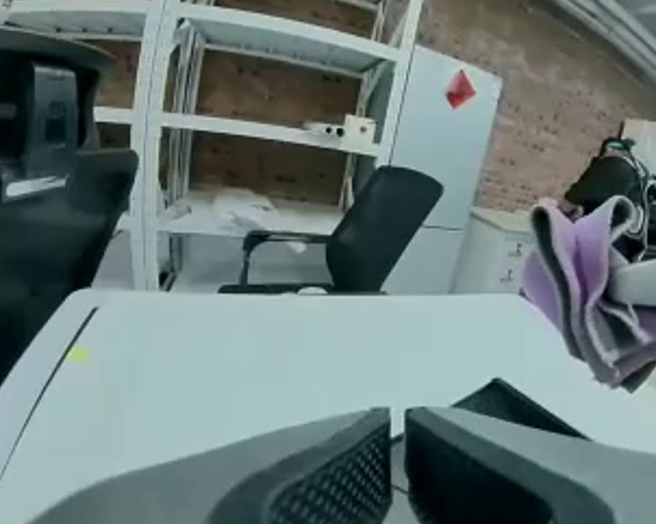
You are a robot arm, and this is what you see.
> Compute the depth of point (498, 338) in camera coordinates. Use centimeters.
48.4 centimeters
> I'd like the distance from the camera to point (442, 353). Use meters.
0.433 meters
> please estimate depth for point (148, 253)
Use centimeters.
139.3 centimeters
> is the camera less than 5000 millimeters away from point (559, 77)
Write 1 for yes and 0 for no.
1
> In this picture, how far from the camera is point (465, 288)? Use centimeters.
216.2 centimeters
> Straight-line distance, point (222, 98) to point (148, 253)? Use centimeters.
98.9 centimeters
